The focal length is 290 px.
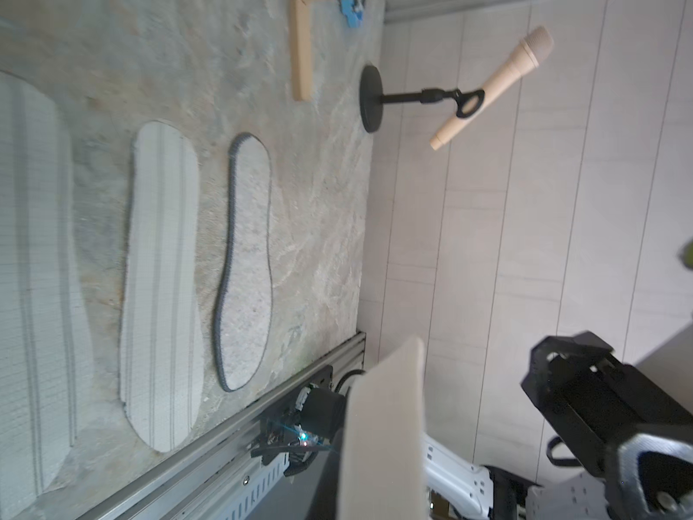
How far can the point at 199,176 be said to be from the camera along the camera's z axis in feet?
0.864

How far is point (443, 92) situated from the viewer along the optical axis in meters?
0.566

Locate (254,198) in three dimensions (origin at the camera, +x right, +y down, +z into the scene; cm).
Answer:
(-9.8, -6.1, 32.1)

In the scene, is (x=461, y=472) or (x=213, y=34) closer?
(x=213, y=34)

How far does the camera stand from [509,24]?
2.041 ft

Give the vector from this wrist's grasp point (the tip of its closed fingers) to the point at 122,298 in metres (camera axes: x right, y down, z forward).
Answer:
(-0.165, -0.028, 0.123)

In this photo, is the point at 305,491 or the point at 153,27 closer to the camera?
the point at 153,27

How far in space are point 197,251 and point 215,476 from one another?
0.229 m

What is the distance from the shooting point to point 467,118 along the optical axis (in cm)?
55.1

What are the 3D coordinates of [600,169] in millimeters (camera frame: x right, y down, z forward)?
(507, -169, 561)

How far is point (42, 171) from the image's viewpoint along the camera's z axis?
0.172m

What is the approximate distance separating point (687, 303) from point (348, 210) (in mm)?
657

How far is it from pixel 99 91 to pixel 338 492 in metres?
0.249

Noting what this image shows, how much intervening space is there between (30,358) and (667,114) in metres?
0.906

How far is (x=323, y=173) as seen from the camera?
18.32 inches

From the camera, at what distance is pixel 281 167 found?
0.366m

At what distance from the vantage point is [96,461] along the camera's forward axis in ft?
0.682

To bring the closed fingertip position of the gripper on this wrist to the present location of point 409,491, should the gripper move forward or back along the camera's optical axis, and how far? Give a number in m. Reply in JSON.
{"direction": "back", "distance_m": 0.033}

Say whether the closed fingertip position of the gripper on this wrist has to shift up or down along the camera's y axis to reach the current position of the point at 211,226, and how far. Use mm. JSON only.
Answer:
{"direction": "up", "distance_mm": 83}

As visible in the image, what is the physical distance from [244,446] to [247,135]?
33.1cm

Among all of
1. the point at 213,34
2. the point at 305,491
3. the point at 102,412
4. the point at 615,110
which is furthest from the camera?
the point at 615,110

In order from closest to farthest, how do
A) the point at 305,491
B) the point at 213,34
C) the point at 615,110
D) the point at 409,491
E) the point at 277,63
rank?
the point at 409,491
the point at 213,34
the point at 277,63
the point at 305,491
the point at 615,110

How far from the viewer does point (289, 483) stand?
1.469ft

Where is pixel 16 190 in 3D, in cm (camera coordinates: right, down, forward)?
(-17.3, -3.5, 16.4)

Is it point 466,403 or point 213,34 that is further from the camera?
point 466,403

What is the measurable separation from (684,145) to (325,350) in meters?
0.751

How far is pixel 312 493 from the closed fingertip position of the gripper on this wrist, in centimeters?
56.2
